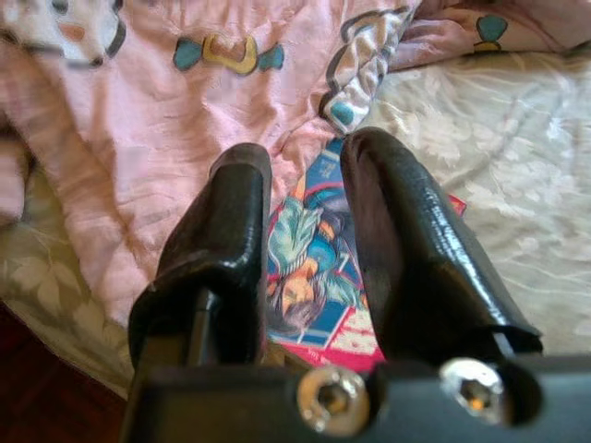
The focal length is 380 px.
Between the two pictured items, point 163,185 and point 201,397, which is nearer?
point 201,397

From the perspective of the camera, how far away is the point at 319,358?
0.26 metres

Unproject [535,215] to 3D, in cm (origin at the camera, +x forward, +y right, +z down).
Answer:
(36.5, 24.3, -0.2)

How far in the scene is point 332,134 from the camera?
0.40 metres

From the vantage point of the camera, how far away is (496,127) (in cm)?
44.4

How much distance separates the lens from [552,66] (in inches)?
20.69

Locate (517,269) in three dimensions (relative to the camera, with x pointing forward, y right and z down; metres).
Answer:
(0.328, 0.203, 0.046)

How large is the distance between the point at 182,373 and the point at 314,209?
285mm

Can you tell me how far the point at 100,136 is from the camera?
34.9 cm

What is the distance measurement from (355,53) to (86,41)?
0.30 m

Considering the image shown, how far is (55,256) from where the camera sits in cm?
33.8

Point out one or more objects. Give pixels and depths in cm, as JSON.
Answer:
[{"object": "comic book", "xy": [314, 269], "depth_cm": 30.4}]

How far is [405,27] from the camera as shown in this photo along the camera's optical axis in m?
0.48

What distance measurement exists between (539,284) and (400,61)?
32.7 cm

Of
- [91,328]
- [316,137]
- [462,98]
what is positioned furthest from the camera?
[462,98]

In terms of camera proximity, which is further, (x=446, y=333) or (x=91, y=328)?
(x=91, y=328)

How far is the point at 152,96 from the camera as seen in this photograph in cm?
39.9

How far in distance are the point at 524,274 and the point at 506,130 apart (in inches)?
7.90
